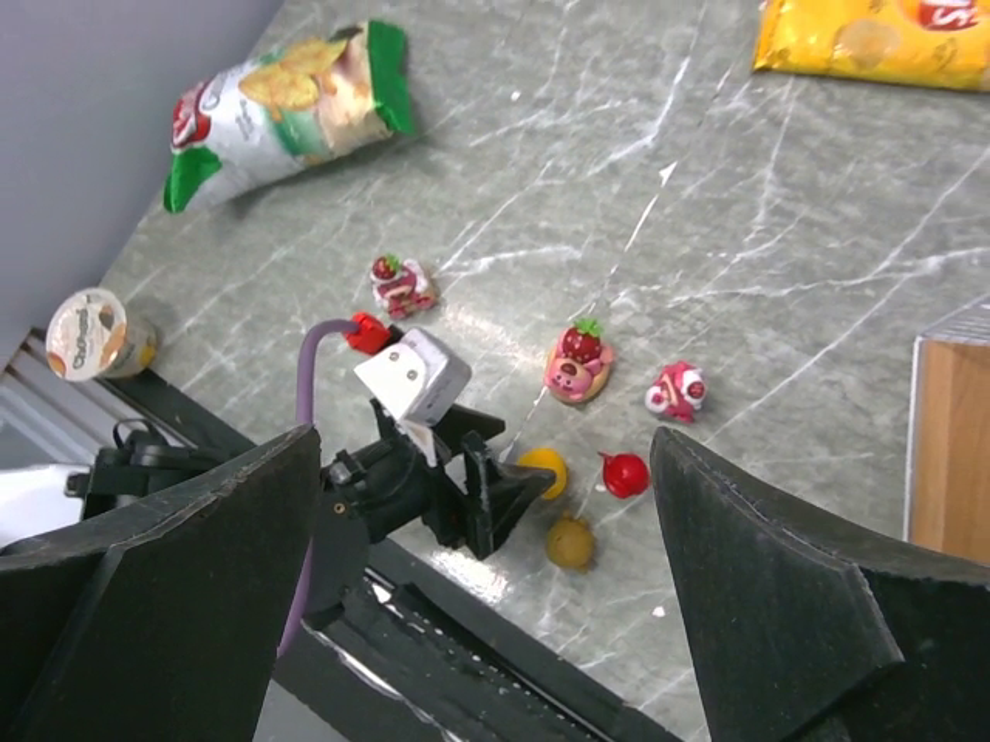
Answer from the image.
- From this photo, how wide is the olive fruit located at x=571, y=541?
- 4.1 cm
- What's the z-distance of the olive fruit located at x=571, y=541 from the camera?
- 46.2 cm
